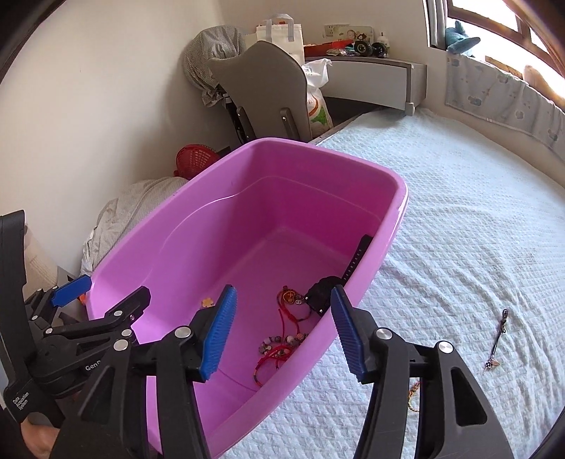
[request] Find which of the white bedspread located at (459, 230) and the surface at (303, 349) lies farther from the camera.
[reply] Probably the white bedspread located at (459, 230).
[request] From the camera, how far is the surface at (362, 190)?
[reply] The camera is 26.8cm from the surface at (362, 190).
[request] Which lies at a shorter distance from the camera: the surface at (240, 79) or the surface at (366, 228)?
[reply] The surface at (366, 228), by the look of it.
